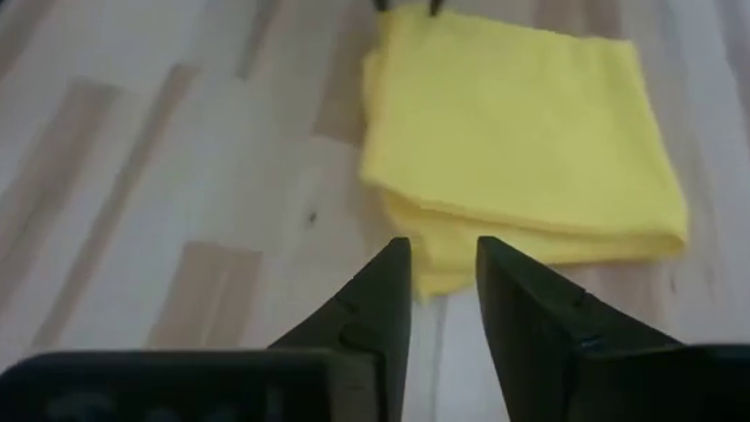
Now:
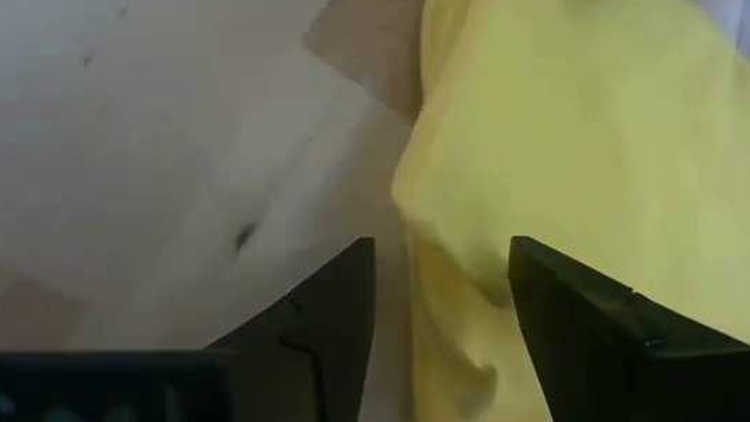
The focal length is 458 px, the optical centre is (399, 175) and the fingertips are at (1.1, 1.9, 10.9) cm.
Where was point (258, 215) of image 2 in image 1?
[316, 207]
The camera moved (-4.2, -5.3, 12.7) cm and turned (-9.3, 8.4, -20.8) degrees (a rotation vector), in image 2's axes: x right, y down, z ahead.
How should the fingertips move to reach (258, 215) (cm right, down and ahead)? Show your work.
In image 1: (316, 207)
Lens distortion: small
With the camera's turn undone = (316, 207) rotated by (9.3, -8.4, 20.8) degrees = (252, 88)
Disparity in y = 88 - 215 = -127 px
Pixels from centre = 88 - 175 = -87 px
Depth = (focal length × move down - pixels from centre × move ahead) / disparity = (458 × (-5.3) - (-87) × 12.7) / (-127) = (-2427.4 - (-1104.9)) / (-127) = -1322.5 / (-127) = 10.4 cm
Right of the camera = (x - centre x) × depth / focal length = (258 - 399) × 10.4 / 458 = -3.2 cm
Down from the camera = (y - centre y) × depth / focal length = (215 - 175) × 10.4 / 458 = 0.9 cm
Offset = (right, down, depth) - fingertips = (-3.2, 0.9, 10.4) - (1.1, 1.9, 10.9) = (-4.3, -1.0, -0.5) cm
If I closed now, would that point be between the fingertips? maybe
